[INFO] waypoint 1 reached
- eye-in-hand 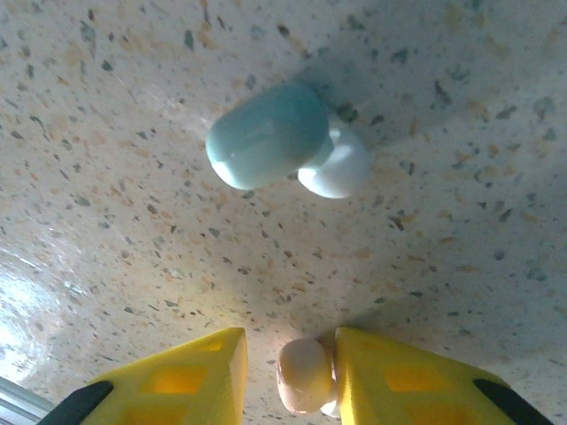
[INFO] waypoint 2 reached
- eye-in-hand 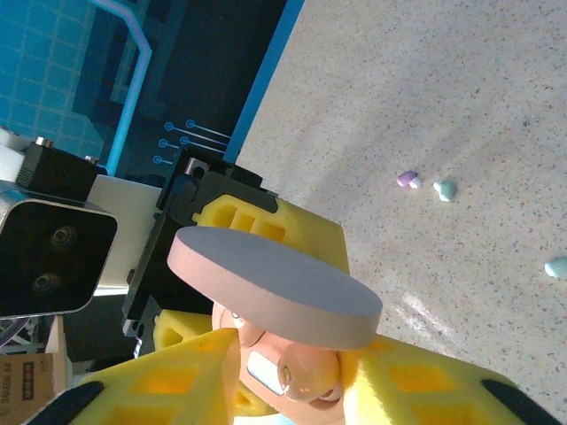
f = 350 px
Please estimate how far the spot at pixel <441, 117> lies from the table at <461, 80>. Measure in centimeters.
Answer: 4.3
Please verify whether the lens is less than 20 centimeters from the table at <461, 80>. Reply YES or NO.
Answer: NO
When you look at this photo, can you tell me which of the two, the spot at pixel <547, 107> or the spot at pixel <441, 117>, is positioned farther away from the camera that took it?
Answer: spot at pixel <441, 117>
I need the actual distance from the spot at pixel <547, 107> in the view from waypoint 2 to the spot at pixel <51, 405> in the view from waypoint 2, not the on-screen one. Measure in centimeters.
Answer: 40.1
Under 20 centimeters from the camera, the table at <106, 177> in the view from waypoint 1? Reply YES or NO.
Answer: YES
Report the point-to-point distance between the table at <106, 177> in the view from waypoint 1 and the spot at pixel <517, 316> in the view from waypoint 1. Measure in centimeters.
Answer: 9.9
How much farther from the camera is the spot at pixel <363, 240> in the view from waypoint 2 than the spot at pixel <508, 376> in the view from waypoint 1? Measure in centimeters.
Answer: 36.2
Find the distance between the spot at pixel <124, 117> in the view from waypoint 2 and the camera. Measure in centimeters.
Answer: 64.3
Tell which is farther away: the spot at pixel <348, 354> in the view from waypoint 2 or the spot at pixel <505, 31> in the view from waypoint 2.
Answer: spot at pixel <505, 31> in the view from waypoint 2
